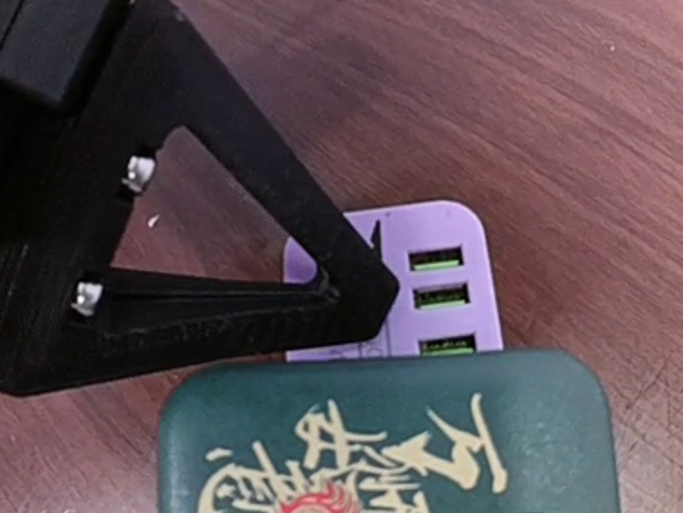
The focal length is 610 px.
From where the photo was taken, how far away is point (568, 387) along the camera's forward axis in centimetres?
6.7

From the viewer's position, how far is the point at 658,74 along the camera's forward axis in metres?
0.184

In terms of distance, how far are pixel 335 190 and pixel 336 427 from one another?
129mm

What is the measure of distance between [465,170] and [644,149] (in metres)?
0.058

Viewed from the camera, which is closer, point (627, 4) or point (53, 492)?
point (53, 492)

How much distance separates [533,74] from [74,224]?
0.529ft

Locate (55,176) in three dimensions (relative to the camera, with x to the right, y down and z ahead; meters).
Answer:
(-0.040, -0.011, 0.079)

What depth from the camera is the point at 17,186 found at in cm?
7.8

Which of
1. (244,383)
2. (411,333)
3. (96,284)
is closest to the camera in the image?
(244,383)

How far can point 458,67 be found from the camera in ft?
0.656

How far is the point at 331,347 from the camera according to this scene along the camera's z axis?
5.32 inches

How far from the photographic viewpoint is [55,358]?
0.290 ft

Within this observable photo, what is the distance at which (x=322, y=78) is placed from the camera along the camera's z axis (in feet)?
0.689

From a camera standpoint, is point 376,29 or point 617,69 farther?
point 376,29

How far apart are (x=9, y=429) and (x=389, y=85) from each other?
17.4 cm

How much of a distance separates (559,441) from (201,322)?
0.065 meters

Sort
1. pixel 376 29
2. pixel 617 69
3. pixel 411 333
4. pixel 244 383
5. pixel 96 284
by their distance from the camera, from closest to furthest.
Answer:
pixel 244 383 → pixel 96 284 → pixel 411 333 → pixel 617 69 → pixel 376 29

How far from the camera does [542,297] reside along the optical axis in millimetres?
163

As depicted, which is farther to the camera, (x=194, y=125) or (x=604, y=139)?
(x=604, y=139)

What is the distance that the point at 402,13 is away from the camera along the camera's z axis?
8.49 inches

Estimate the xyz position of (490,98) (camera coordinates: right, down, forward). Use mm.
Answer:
(49, -52, 193)

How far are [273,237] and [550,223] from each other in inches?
3.28

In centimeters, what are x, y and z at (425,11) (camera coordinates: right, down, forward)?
(3.0, -9.1, 21.4)
